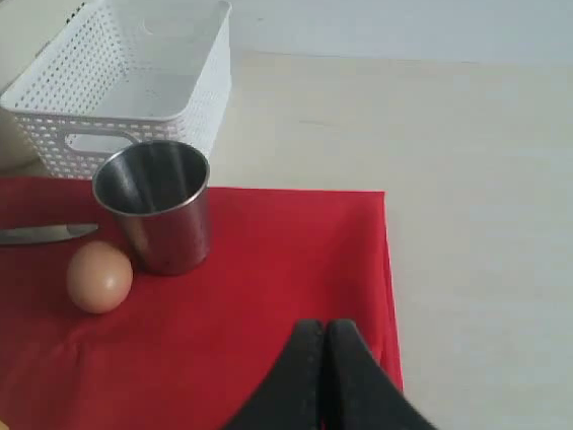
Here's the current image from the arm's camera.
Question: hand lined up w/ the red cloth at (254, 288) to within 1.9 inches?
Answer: No

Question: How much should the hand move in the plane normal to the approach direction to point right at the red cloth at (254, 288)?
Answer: Left: 2 inches, down: 4 inches

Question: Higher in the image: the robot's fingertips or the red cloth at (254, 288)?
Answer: The red cloth at (254, 288)

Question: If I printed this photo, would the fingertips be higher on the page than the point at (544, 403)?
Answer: Yes

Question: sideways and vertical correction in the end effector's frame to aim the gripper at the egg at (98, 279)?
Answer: Left: 6 inches, down: 3 inches

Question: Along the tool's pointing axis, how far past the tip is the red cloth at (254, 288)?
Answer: 9 inches

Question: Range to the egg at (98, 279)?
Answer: 13 inches

